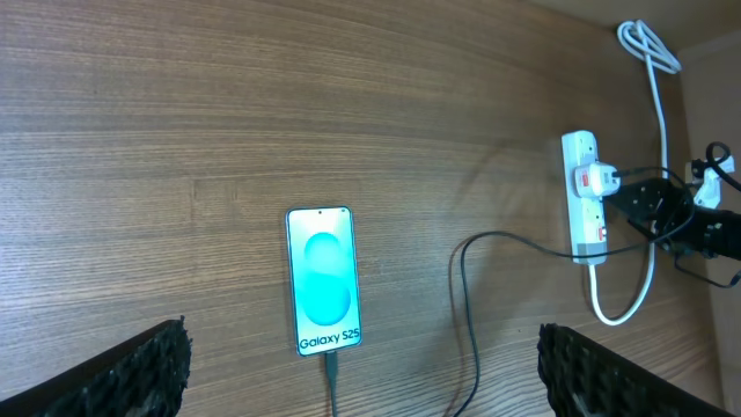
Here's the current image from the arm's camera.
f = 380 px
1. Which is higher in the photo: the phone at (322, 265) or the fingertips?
the phone at (322, 265)
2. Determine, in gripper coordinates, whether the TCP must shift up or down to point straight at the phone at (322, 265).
down
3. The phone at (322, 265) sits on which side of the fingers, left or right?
left
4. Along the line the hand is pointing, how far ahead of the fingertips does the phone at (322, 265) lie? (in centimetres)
24.8
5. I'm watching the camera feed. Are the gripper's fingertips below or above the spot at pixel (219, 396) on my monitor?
above
